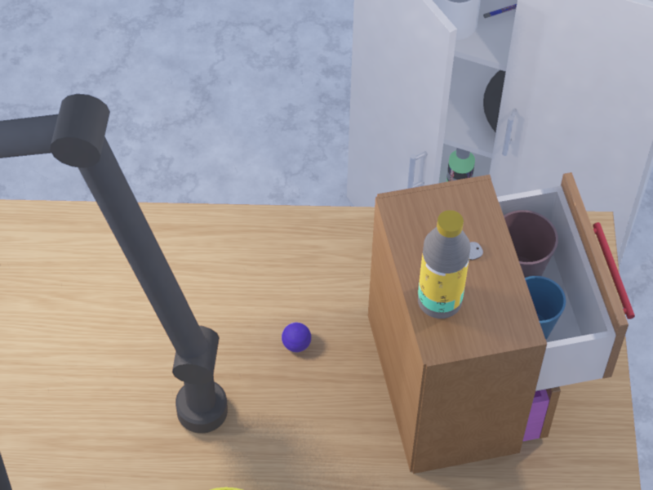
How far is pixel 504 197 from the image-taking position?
2128 mm

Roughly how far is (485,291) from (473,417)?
0.612 ft

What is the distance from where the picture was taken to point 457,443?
84.37 inches

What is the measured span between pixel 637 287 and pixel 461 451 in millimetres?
1293

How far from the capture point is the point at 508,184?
10.586ft

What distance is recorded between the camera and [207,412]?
2.204 metres

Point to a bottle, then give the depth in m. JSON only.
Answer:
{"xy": [444, 267], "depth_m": 1.886}

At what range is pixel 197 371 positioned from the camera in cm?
208.4

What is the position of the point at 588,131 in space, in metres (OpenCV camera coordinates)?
(0.490, -0.212, 3.007)

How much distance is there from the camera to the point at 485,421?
82.96 inches

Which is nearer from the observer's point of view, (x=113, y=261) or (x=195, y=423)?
(x=195, y=423)

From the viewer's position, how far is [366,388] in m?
2.267

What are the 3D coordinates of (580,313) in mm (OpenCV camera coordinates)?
(336, 90, 2123)

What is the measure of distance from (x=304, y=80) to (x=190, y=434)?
1574 millimetres

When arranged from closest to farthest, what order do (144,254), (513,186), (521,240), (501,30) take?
(144,254) → (521,240) → (501,30) → (513,186)

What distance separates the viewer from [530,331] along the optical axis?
6.476 feet

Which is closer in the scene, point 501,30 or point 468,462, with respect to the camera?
point 468,462

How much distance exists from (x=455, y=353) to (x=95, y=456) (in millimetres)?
557
